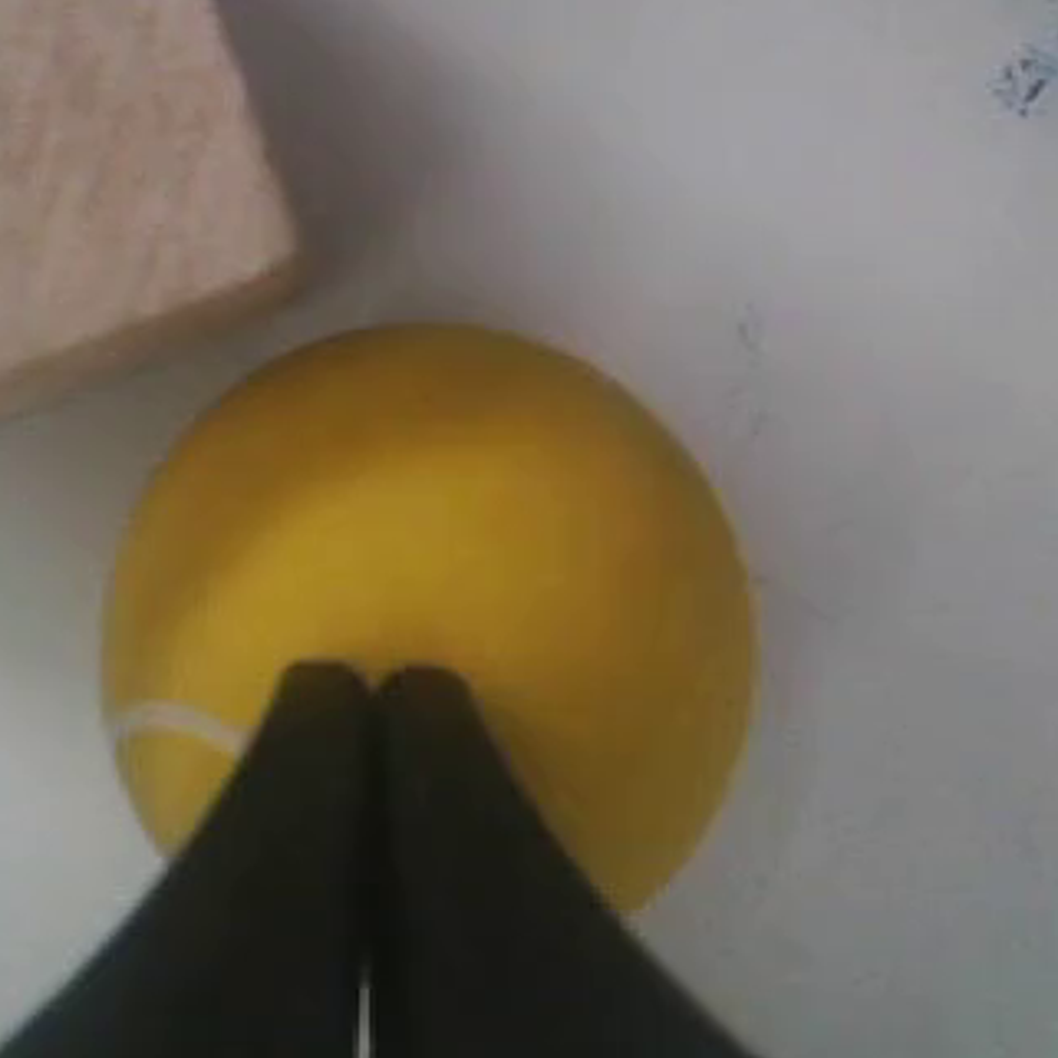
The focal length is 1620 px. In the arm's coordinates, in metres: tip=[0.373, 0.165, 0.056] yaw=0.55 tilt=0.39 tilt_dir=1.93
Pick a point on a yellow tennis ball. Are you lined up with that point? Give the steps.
Yellow tennis ball: pixel (456, 499)
Spot straight below the gripper: (325, 687)
Error right in the image ≈ 0.006 m
Error up in the image ≈ 0.022 m
Image right, in the arm's axes = (cos(yaw), sin(yaw)) = (cos(0.55), sin(0.55)) = (0.853, 0.523)
Image up, in the arm's axes = (-sin(yaw), cos(yaw)) = (-0.523, 0.853)
Move = error right · image right + error up · image up = 0.006 · (0.853, 0.523) + 0.022 · (-0.523, 0.853) = (-0.006, 0.022) m
Target = tip + move = (0.373, 0.165) + (-0.006, 0.022) = (0.367, 0.187) m
Length of the move = √((-0.006)² + 0.022²) = 0.023 m
Lined up (within 0.02 m)? 0.023 ≥ 0.02, so no
